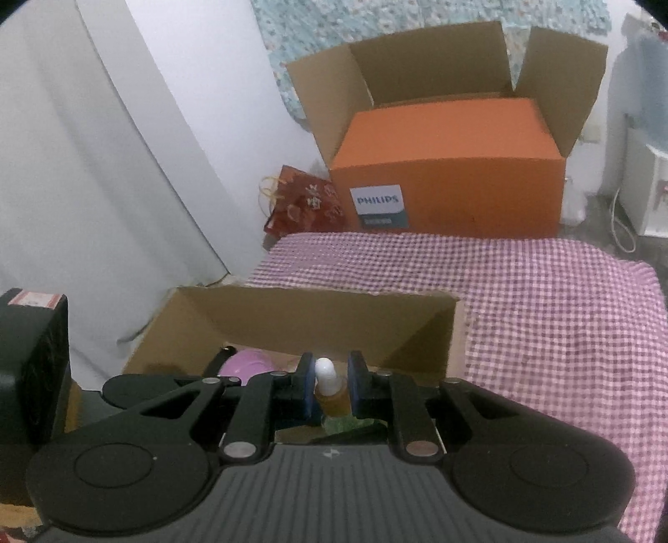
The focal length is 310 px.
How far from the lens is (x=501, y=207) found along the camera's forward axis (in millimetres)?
452

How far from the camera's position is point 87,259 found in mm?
806

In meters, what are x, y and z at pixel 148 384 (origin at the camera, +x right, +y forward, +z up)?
(-0.101, 0.143, -0.054)

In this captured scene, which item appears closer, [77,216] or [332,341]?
[332,341]

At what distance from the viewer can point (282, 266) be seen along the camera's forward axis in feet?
1.526

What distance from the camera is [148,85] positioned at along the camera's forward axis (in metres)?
0.672

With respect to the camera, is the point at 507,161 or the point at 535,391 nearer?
the point at 535,391

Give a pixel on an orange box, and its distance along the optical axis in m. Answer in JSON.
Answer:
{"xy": [451, 167], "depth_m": 0.441}

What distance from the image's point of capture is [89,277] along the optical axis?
32.41 inches

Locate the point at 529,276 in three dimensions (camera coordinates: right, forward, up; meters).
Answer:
(0.214, 0.291, 0.009)

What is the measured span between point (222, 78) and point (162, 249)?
2.163 feet

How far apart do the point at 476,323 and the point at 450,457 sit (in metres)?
0.263

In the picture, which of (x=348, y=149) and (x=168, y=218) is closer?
(x=348, y=149)

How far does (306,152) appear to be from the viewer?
1.247 m

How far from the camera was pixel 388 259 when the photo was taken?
39.8 cm

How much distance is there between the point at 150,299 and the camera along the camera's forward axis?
1.048 m

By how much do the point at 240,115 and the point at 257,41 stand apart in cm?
37.4

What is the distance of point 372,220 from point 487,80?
0.489 meters
